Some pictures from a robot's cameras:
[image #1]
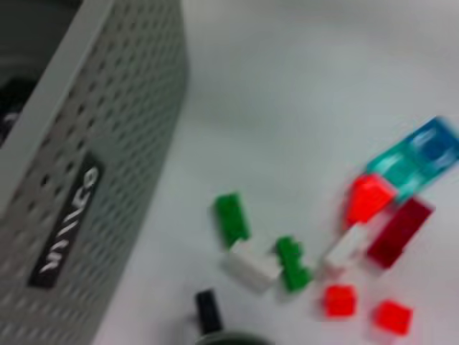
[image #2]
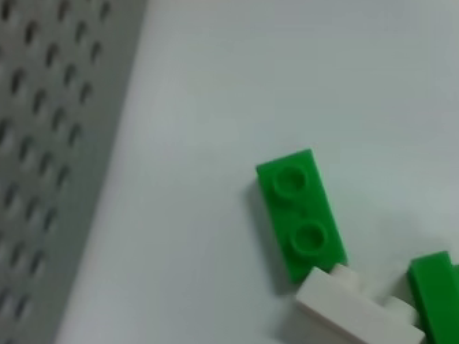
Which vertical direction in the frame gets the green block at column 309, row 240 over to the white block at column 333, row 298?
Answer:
down
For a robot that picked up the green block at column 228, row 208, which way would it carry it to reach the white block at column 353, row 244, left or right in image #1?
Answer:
right
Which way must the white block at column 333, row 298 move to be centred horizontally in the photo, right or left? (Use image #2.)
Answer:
left
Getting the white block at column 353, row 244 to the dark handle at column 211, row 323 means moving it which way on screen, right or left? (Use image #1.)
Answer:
left
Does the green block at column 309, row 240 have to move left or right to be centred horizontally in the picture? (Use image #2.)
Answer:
left
